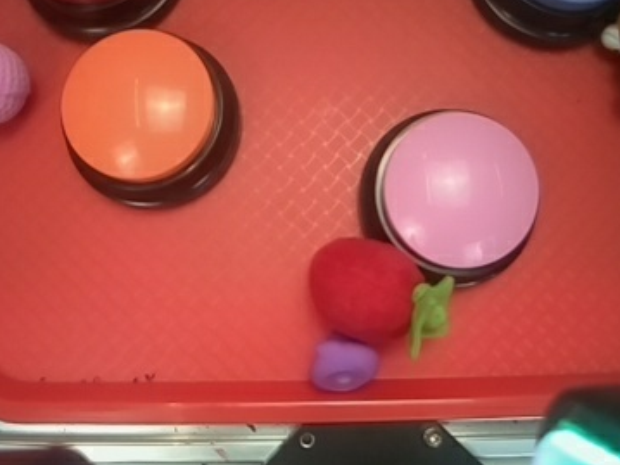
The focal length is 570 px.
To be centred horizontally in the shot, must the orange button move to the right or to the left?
right

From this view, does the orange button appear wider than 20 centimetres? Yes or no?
No

